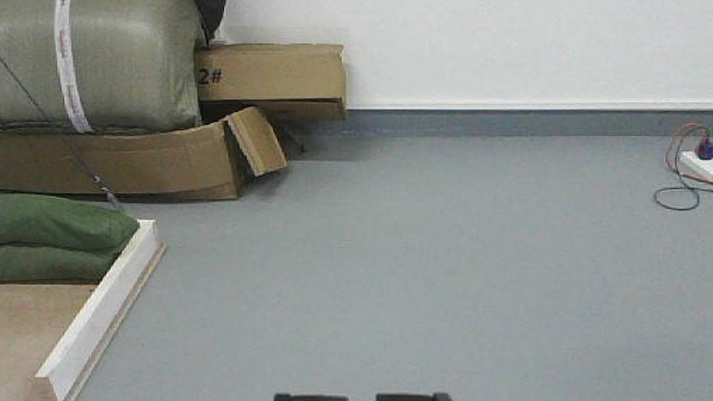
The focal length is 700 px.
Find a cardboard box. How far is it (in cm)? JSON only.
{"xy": [294, 80], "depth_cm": 229.1}
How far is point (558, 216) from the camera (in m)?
2.090
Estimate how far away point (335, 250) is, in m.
1.952
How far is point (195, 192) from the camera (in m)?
2.221
